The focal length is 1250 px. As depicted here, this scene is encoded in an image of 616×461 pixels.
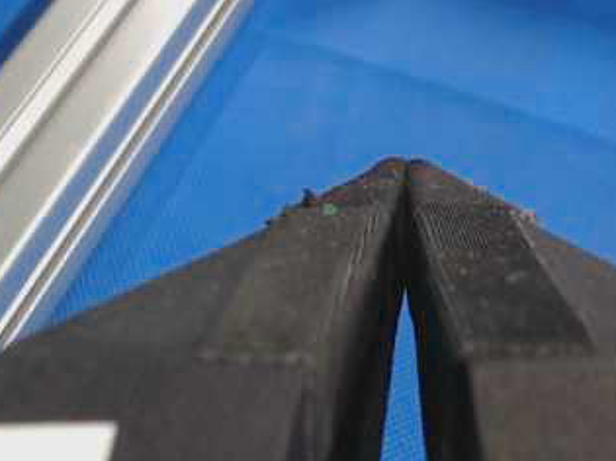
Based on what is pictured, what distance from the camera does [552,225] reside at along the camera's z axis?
264 mm

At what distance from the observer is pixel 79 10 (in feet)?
0.86

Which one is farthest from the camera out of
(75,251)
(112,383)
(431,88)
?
(431,88)

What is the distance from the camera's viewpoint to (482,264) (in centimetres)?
10.4

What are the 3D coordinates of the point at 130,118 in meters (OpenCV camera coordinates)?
(-0.036, -0.023, 0.255)

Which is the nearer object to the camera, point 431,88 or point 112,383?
point 112,383

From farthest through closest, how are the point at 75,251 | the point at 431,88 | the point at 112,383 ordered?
the point at 431,88 → the point at 75,251 → the point at 112,383

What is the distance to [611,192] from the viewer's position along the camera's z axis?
0.27m

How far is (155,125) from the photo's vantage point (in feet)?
0.87

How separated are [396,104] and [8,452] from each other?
0.714ft

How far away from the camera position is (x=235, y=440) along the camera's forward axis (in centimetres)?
7.3

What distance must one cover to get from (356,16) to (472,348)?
0.23 m

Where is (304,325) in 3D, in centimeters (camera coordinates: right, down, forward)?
(0.0, 0.7, 8.9)

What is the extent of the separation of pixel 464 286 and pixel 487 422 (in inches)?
1.02

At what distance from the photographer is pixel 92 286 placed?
0.25 meters

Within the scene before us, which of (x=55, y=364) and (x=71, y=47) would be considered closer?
(x=55, y=364)

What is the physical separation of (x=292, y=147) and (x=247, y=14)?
0.04m

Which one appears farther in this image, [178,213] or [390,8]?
[390,8]

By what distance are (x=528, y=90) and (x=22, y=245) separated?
12.2 cm

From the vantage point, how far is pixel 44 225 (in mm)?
235

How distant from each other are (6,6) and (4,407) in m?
0.24

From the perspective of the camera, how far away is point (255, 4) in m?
0.30

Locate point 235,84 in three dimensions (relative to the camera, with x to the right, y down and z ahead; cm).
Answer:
(-1.7, -3.3, 28.6)
